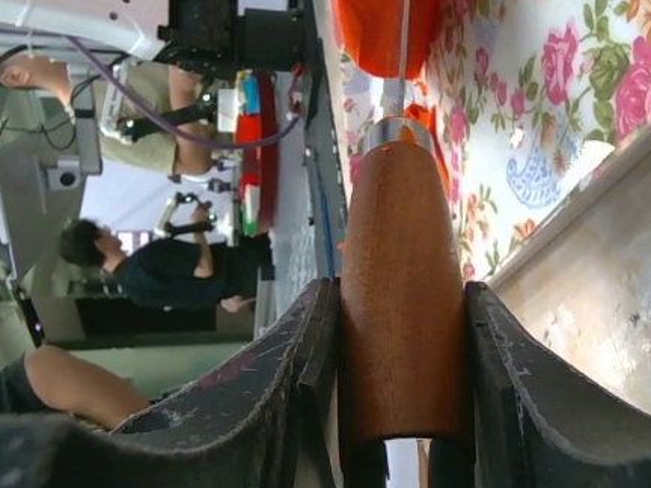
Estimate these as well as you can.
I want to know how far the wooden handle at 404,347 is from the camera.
It's roughly 11.5 cm from the lens.
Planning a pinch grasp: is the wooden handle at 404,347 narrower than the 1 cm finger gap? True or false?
false
